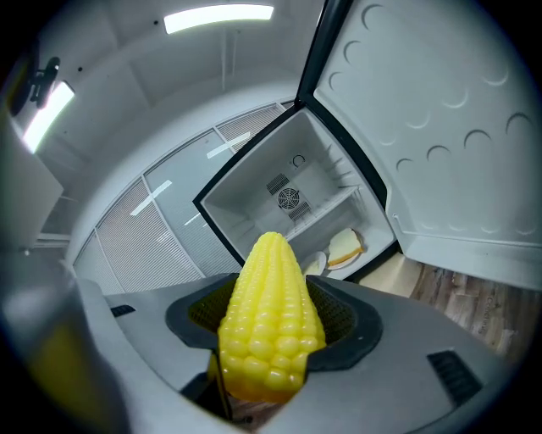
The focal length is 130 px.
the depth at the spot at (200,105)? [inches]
57.8 inches
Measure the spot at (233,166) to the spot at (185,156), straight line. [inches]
61.3 inches
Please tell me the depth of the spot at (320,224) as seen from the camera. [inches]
19.1 inches
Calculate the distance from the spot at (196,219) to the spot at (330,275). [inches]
53.9 inches
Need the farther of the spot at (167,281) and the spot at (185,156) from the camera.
The spot at (185,156)
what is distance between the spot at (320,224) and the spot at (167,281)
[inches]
65.6 inches
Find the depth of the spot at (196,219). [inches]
50.2 inches
